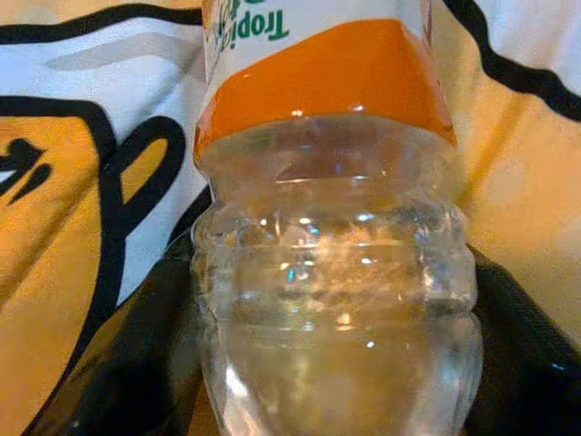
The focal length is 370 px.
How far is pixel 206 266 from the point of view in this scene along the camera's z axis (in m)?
0.07

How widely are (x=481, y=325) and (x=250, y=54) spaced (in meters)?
0.07

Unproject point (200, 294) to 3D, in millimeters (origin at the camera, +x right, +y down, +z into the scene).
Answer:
(-17, 15, 70)

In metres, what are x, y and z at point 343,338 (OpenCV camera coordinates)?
(0.009, 0.020, 0.061)

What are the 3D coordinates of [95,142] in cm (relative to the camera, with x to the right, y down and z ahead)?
(-5.3, -2.0, 10.0)

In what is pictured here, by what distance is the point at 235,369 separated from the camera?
0.212ft

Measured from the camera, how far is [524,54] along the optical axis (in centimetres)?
9.9

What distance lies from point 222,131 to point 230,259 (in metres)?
0.02

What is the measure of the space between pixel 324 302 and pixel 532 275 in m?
0.06

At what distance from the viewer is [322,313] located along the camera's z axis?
62 millimetres

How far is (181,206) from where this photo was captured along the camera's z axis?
0.10 meters

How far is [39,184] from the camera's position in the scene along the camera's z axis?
0.10m

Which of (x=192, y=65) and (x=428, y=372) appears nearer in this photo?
(x=428, y=372)

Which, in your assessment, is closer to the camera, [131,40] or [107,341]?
[107,341]

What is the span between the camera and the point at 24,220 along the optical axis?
0.09m

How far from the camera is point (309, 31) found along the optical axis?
67 mm

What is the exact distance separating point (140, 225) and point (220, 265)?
39mm

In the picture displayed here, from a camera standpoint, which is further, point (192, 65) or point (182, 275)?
point (192, 65)

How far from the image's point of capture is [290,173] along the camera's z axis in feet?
0.22

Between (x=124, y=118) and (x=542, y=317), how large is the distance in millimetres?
107

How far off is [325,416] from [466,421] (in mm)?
30
